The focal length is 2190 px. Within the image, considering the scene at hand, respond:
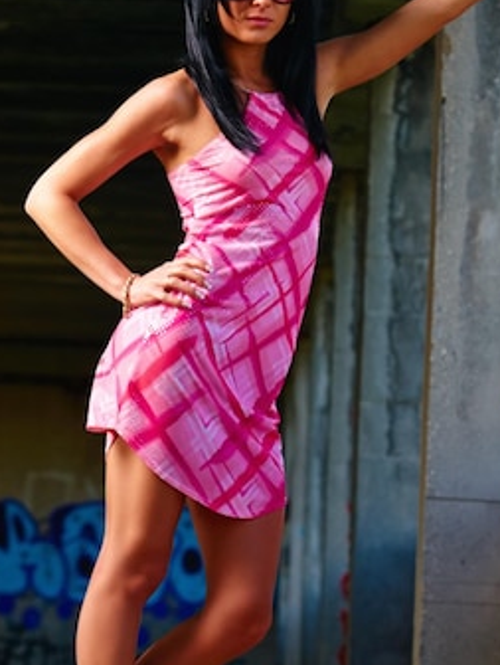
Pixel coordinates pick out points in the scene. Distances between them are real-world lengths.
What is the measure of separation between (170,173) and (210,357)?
1.42ft

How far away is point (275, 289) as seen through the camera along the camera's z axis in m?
4.30

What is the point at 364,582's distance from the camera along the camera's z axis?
1169cm

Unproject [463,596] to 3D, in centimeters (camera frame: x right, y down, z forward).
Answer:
(75, 92, 768)

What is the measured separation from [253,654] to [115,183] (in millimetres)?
11797

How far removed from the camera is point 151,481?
427 cm

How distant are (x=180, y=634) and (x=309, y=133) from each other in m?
1.04

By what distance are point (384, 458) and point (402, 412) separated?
0.88 feet

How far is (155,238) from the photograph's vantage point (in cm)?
2147

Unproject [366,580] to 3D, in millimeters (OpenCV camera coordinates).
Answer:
(621, 1321, 11700)

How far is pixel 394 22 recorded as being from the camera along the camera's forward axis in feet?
14.8

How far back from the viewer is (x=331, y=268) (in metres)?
19.7

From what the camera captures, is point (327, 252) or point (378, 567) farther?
point (327, 252)

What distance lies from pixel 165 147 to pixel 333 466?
11949 millimetres

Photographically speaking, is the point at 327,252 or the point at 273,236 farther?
the point at 327,252

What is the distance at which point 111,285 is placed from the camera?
434 cm

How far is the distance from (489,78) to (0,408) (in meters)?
21.3

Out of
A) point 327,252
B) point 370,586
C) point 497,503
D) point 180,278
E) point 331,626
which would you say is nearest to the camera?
point 180,278

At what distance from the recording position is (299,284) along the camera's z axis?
14.3 feet

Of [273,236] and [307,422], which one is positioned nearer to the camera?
[273,236]

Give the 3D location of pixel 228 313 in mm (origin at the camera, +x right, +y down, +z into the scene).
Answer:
(-42, -36, 4246)

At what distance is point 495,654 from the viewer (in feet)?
25.4

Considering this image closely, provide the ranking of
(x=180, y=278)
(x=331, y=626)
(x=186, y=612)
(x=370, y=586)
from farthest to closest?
(x=186, y=612), (x=331, y=626), (x=370, y=586), (x=180, y=278)
